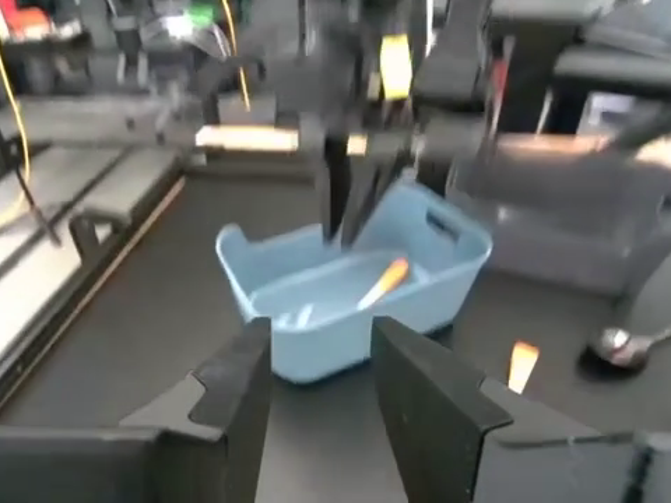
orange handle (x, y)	[382, 280]
